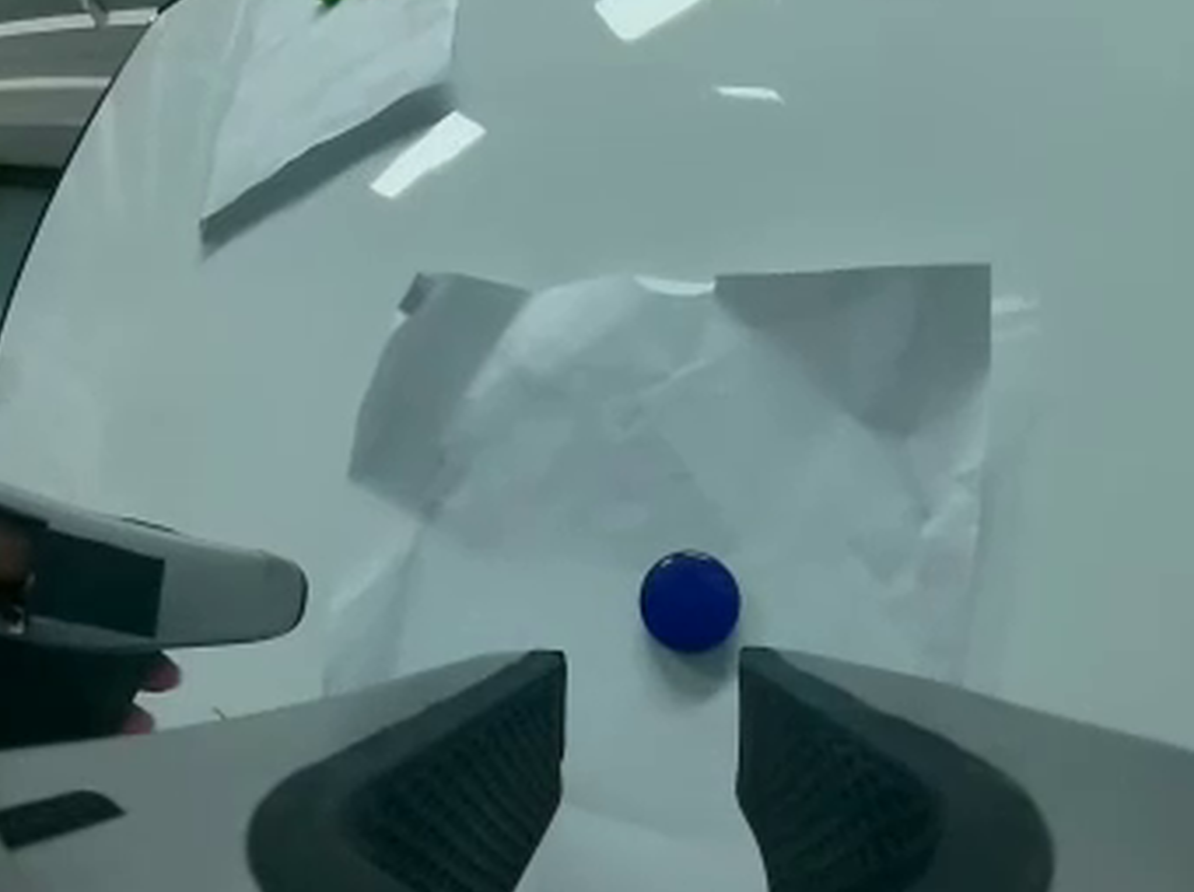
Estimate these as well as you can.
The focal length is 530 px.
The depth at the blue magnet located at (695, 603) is 15 cm.
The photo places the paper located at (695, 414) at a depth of 16 cm.
